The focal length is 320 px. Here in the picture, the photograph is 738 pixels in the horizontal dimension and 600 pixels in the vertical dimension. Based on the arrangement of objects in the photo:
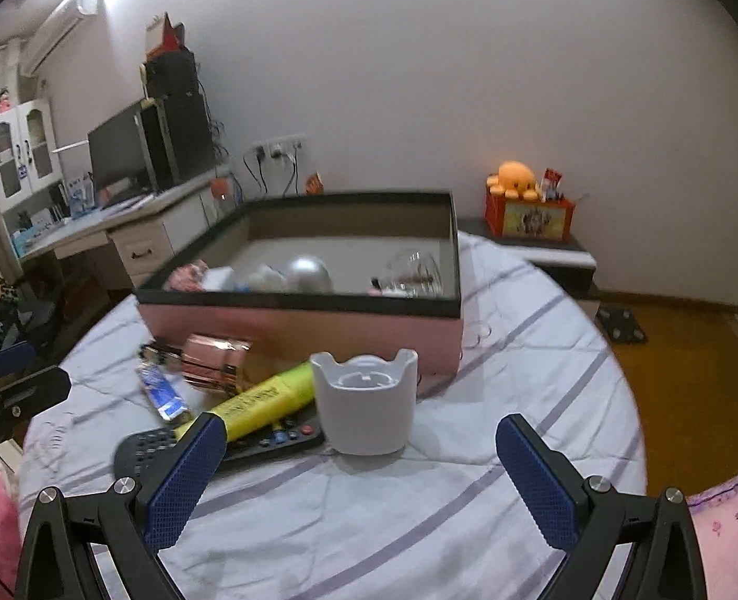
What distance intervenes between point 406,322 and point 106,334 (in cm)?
33.8

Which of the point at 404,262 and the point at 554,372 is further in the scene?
the point at 404,262

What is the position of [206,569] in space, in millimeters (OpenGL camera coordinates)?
(-81, -132, -102)

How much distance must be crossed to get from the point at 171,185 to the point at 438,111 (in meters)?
1.073

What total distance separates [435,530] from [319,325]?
0.141 m

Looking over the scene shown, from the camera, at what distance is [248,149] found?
49.41 inches

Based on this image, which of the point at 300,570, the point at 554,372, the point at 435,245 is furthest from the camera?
the point at 435,245

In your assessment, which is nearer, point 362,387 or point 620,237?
point 362,387

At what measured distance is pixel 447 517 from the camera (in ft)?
0.414

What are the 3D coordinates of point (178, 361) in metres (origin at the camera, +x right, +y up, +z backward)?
(-0.158, -0.049, -0.230)

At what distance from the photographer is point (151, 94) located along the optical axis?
844 mm

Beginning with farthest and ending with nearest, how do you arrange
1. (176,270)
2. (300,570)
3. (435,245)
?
(435,245) → (176,270) → (300,570)

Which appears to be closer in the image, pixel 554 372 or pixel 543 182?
pixel 554 372

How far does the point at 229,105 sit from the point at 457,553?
156.2 cm

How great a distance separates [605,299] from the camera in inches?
53.97

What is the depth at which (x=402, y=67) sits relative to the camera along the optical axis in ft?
3.288

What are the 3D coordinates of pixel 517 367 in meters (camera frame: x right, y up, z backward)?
(0.104, -0.045, -0.205)

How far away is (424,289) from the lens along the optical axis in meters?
0.249

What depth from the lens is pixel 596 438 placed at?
14.6 cm

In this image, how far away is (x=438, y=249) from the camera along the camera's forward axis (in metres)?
0.359

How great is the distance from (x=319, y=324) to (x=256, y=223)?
0.281m

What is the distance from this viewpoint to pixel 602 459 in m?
0.133

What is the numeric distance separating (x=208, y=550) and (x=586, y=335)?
0.303 m
